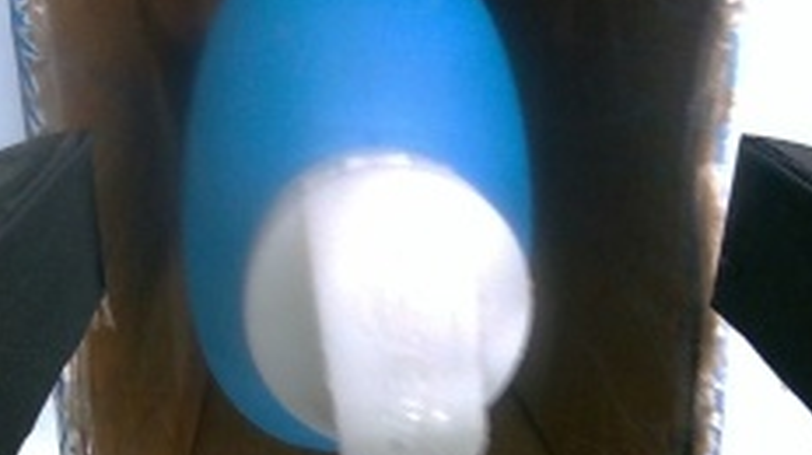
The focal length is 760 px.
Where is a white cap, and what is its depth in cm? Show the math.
Pixel: (386, 281)
Edges: (281, 199), (487, 404)
Size in the image = sqrt((487 - 281)**2 + (404 - 199)**2) = 291 px
Real size ~ 3.1 cm
Distance from the camera = focal length * real size / size in the image = 760 * 3.1 / 291 = 8.1 cm
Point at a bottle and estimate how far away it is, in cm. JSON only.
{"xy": [355, 166], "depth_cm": 8.9}
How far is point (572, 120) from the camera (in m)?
0.158
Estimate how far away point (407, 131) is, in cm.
10.0
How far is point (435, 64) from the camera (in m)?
0.109
